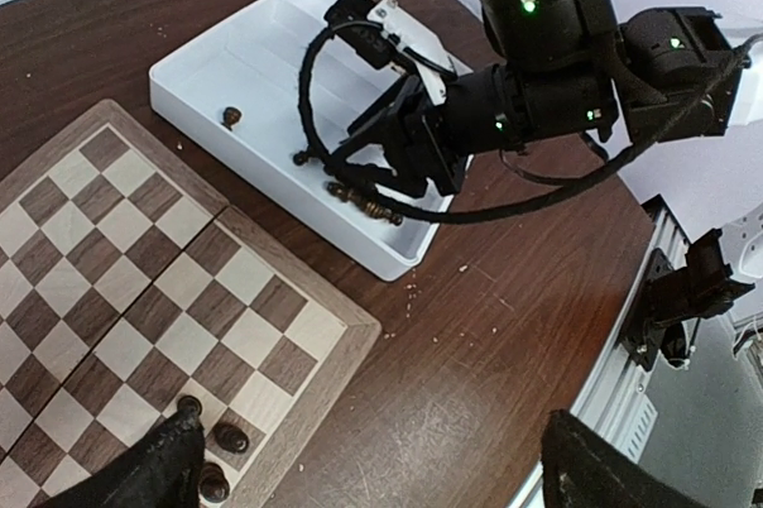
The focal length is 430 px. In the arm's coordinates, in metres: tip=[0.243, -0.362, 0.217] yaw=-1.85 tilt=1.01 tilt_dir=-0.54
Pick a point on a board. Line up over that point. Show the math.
Board: at (119, 292)
Where the gripper would land: (266, 437)
Gap right in the picture ≈ -0.107 m
Gap up in the picture ≈ 0.078 m
Picture right, in the arm's axes = (cos(yaw), sin(yaw)) = (cos(-1.85), sin(-1.85)) = (-0.276, -0.961)
Picture up, in the arm's axes = (-sin(yaw), cos(yaw)) = (0.961, -0.276)
Move = gap right × picture right + gap up × picture up = -0.107 × (-0.276, -0.961) + 0.078 × (0.961, -0.276) = (0.104, 0.081) m
Goal = tip + move = (0.243, -0.362) + (0.104, 0.081) = (0.347, -0.281) m
Distance to move = √(0.104² + 0.081²) = 0.132 m
Lined up before the move (within 0.02 m)? 0.132 ≥ 0.02, so no
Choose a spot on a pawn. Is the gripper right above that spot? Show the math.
Pawn: at (230, 437)
Where the gripper would land: (266, 437)
Gap right in the picture ≈ -0.023 m
Gap up in the picture ≈ -0.002 m
Picture right, in the arm's axes = (cos(yaw), sin(yaw)) = (cos(-1.85), sin(-1.85)) = (-0.276, -0.961)
Picture up, in the arm's axes = (-sin(yaw), cos(yaw)) = (0.961, -0.276)
Move = gap right × picture right + gap up × picture up = -0.023 × (-0.276, -0.961) + (-0.002) × (0.961, -0.276) = (0.004, 0.023) m
Goal = tip + move = (0.243, -0.362) + (0.004, 0.023) = (0.247, -0.339) m
Distance to move = √(0.004² + 0.023²) = 0.023 m
Lined up (within 0.02 m)? 0.023 ≥ 0.02, so no
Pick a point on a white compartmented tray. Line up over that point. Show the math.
White compartmented tray: at (241, 65)
Where the gripper would land: (266, 437)
Gap right in the picture ≈ -0.065 m
Gap up in the picture ≈ 0.324 m
Picture right, in the arm's axes = (cos(yaw), sin(yaw)) = (cos(-1.85), sin(-1.85)) = (-0.276, -0.961)
Picture up, in the arm's axes = (-sin(yaw), cos(yaw)) = (0.961, -0.276)
Move = gap right × picture right + gap up × picture up = -0.065 × (-0.276, -0.961) + 0.324 × (0.961, -0.276) = (0.329, -0.027) m
Goal = tip + move = (0.243, -0.362) + (0.329, -0.027) = (0.572, -0.389) m
Distance to move = √(0.329² + (-0.027)²) = 0.330 m
Lined up before the move (within 0.02 m)? 0.330 ≥ 0.02, so no
